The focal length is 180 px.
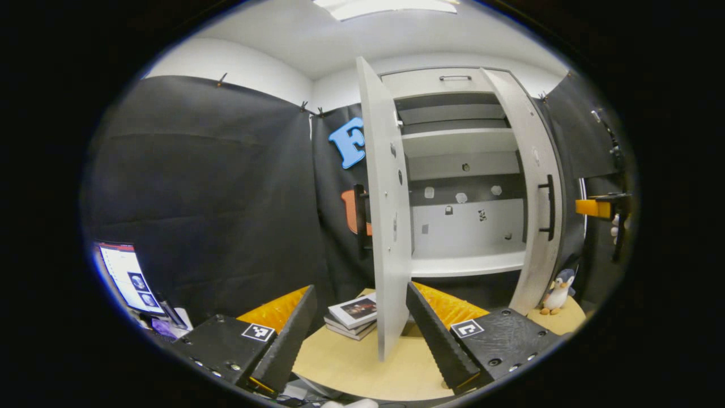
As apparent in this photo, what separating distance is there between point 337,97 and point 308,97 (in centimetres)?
33.5

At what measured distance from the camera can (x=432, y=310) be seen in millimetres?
92

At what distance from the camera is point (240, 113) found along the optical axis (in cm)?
61.2

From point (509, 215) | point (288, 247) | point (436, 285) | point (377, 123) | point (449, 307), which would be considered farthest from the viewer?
point (288, 247)

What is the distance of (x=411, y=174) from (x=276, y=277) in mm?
846

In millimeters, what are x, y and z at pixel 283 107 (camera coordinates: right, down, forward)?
(-459, -662, 846)

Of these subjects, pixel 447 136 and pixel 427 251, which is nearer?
pixel 447 136

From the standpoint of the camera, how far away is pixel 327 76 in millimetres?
1469

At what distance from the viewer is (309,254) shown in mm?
1000

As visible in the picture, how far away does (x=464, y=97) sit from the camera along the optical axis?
398 millimetres

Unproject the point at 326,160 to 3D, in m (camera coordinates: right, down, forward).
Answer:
(-0.219, -0.330, 1.088)

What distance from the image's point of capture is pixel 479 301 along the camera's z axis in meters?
0.55

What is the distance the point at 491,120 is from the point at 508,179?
0.29 m

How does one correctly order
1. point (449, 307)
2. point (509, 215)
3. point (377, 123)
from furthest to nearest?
point (509, 215)
point (377, 123)
point (449, 307)

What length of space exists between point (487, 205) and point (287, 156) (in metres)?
1.00

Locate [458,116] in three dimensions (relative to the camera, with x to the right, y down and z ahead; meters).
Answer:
(0.378, -0.398, 0.552)

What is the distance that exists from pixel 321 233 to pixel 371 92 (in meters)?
1.01

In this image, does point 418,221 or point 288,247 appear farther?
point 288,247

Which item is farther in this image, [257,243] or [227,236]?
[257,243]

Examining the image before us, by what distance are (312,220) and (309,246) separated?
0.17 metres

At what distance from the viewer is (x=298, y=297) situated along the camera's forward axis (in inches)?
4.78

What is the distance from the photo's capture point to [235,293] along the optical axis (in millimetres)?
573

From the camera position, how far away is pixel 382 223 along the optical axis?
242 mm
